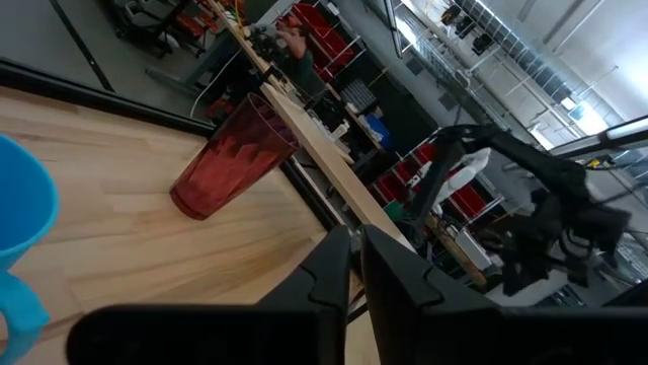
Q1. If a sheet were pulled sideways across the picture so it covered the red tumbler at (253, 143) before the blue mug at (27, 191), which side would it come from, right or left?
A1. right

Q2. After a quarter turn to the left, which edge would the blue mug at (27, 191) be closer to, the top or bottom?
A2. bottom

